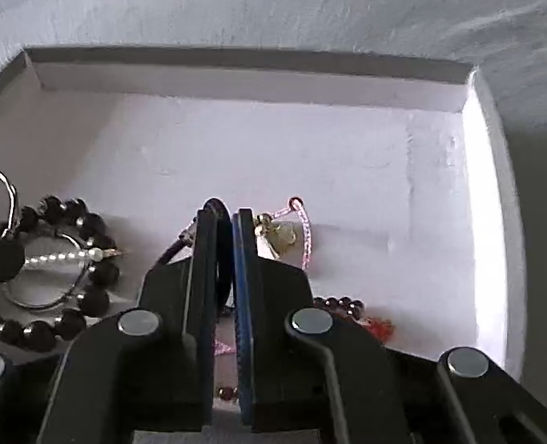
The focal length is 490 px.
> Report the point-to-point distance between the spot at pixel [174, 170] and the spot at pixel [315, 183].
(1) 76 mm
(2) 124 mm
(1) 76 mm
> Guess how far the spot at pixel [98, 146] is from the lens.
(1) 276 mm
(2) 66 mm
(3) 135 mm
(1) 276 mm
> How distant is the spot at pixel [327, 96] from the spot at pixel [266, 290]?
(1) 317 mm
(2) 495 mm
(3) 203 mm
(3) 203 mm
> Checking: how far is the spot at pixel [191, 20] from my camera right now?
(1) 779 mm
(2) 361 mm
(2) 361 mm
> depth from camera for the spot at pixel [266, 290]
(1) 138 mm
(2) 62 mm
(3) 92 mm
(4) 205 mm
(3) 92 mm
